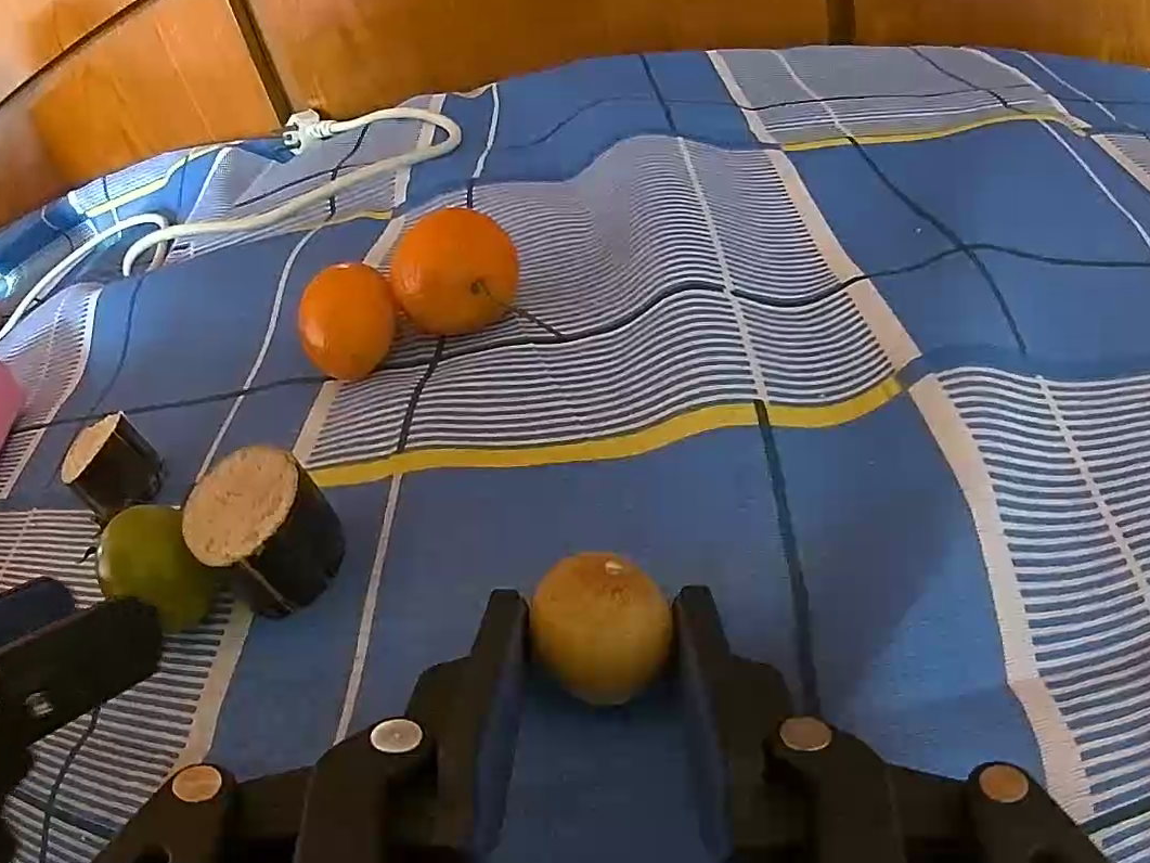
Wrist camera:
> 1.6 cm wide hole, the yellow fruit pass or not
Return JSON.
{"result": false}
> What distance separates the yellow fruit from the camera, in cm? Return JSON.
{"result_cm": 10.7}
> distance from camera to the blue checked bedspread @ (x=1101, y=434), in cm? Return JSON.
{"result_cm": 12.9}
